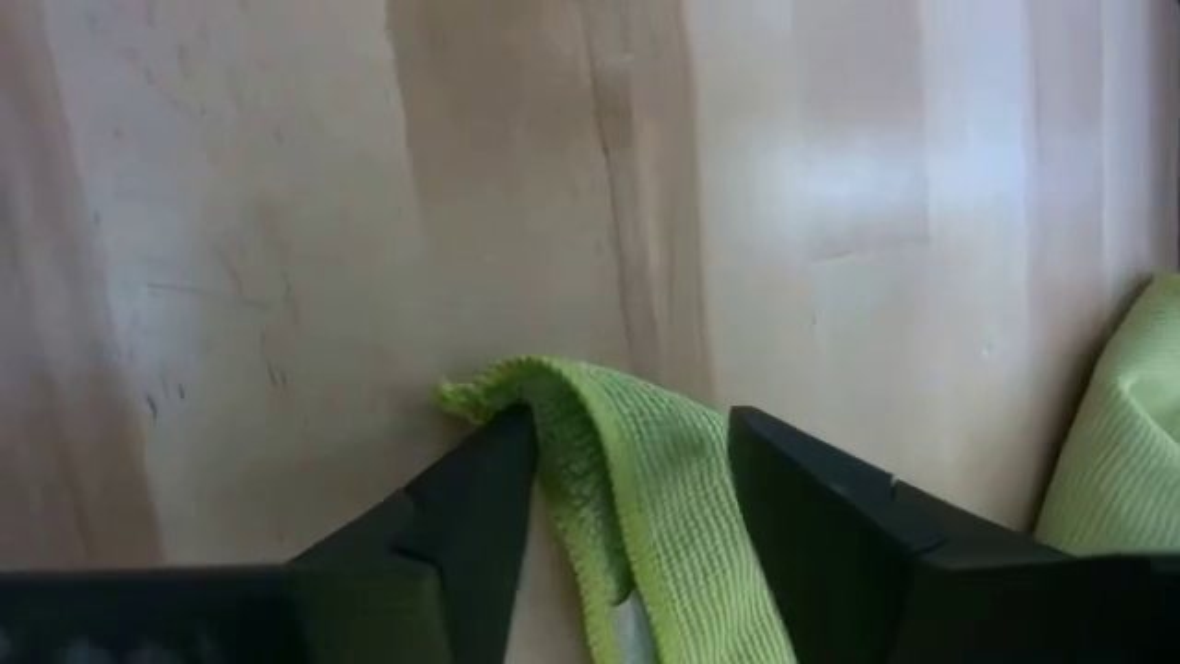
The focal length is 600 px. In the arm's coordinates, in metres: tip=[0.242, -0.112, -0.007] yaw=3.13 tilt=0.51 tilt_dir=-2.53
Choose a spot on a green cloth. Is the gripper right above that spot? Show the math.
Green cloth: pixel (637, 487)
Going straight down, the gripper lands at: (646, 436)
Error right in the picture ≈ -0.003 m
Error up in the picture ≈ -0.008 m
Picture right, in the arm's axes = (cos(yaw), sin(yaw)) = (cos(3.13), sin(3.13)) = (-1.000, 0.012)
Picture up, in the arm's axes = (-sin(yaw), cos(yaw)) = (-0.012, -1.000)
Move = error right × picture right + error up × picture up = -0.003 × (-1.000, 0.012) + (-0.008) × (-0.012, -1.000) = (0.003, 0.008) m
Target = tip + move = (0.242, -0.112) + (0.003, 0.008) = (0.245, -0.104) m
Distance to move = √(0.003² + 0.008²) = 0.009 m
Lined up (within 0.02 m)? 0.009 < 0.02, so yes
